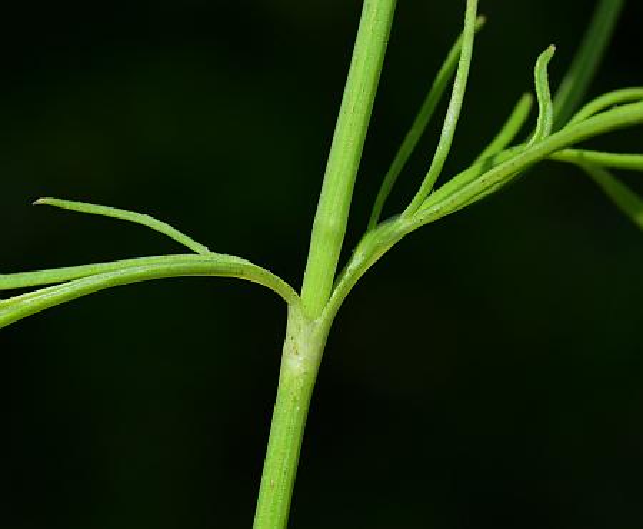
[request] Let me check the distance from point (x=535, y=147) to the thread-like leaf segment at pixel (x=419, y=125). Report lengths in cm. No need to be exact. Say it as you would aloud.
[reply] one centimetre
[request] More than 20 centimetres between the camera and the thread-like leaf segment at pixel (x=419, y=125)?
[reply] no
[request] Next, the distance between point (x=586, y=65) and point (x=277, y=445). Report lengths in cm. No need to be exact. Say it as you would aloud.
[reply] four centimetres
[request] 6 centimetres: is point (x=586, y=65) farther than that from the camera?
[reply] yes
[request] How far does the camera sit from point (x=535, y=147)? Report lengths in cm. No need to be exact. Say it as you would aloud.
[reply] nine centimetres
